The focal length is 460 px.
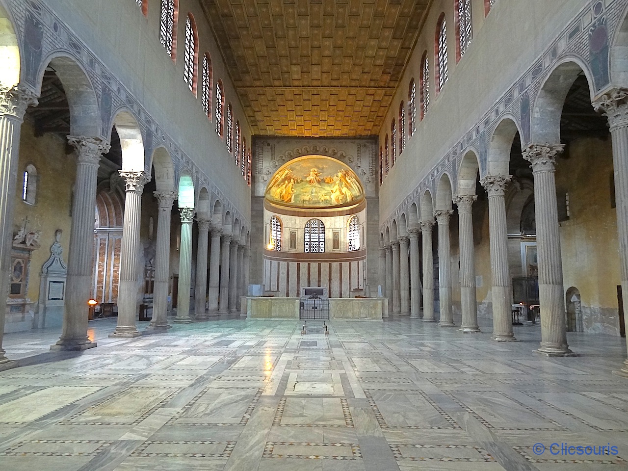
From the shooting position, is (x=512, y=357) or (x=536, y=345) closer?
(x=512, y=357)

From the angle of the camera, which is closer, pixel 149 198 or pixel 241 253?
pixel 149 198

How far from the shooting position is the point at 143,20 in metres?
15.4

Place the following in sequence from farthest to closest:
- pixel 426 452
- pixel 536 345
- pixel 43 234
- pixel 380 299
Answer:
1. pixel 380 299
2. pixel 43 234
3. pixel 536 345
4. pixel 426 452

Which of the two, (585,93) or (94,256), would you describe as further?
(94,256)

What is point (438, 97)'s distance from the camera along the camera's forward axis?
21016 millimetres

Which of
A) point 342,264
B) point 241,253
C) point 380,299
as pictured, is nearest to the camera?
point 380,299

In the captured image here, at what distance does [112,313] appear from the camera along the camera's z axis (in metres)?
25.7

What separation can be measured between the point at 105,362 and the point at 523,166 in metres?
19.9

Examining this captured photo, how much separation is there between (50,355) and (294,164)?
3435cm

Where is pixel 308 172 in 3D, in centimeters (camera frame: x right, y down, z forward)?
(-56, -622, 4512)

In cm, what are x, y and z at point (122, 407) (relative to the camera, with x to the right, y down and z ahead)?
(-252, 228, 604)

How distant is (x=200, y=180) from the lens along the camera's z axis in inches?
899

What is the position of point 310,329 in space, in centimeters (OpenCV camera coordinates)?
(-13, 384, 1870)

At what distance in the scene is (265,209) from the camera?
4319cm

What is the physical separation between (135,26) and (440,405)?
47.5ft

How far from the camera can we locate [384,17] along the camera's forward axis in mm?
23469

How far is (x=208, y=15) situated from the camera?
23.5 m

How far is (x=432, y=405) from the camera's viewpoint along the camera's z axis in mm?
6254

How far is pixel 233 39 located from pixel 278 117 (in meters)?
10.8

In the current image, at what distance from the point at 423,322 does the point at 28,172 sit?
61.8 feet

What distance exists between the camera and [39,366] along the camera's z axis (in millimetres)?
9203

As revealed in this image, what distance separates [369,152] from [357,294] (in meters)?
13.3
